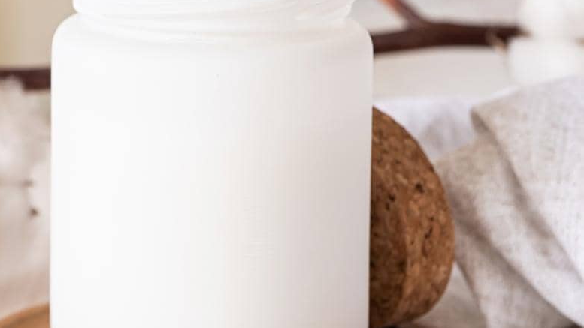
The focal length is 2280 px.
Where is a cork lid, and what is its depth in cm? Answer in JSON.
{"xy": [406, 230], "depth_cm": 50.8}
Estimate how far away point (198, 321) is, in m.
0.475
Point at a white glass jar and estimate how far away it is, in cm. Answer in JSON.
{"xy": [213, 170], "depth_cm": 47.1}
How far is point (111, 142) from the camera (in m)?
0.477
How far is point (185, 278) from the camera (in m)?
0.474
